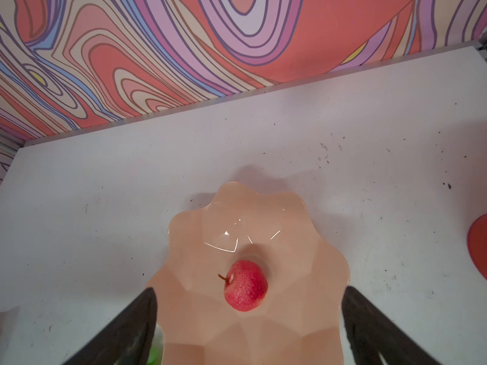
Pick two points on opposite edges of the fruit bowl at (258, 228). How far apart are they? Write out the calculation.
Real span: about 25.1 cm
Edge pixels: (155, 273), (348, 273)
Span in the image = 348 - 155 = 193 px
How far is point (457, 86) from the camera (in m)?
0.364
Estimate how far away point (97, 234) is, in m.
0.413
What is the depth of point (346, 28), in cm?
39.8
